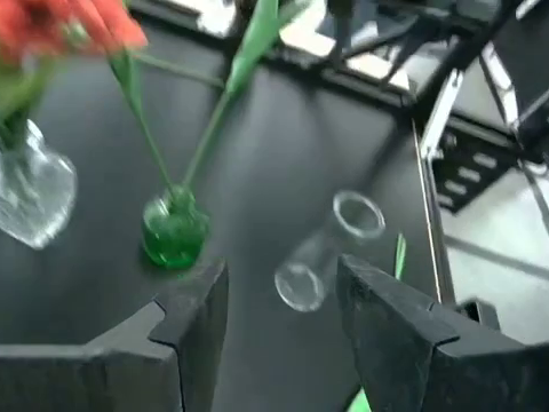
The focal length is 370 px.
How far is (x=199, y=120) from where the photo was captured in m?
0.543

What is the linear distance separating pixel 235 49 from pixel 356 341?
679 mm

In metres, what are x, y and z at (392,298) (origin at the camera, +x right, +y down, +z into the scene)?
(0.024, 0.019, 0.077)

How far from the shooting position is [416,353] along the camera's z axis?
6.5 cm

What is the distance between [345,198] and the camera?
1.087ft

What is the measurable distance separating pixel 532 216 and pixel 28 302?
8.093 ft

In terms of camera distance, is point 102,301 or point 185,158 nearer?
point 102,301

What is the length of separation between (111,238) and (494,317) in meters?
0.439

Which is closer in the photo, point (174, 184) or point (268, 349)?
point (268, 349)

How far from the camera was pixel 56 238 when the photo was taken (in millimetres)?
373

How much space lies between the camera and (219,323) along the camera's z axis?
0.086 metres

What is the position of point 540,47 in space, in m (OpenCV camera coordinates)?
(2.022, -1.208, 2.933)

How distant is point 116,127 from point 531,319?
1897 millimetres

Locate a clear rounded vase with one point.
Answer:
(13, 195)

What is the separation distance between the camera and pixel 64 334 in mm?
326

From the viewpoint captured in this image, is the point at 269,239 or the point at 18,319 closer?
the point at 18,319

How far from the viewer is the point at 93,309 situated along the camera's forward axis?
1.136ft

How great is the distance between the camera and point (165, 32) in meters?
0.646
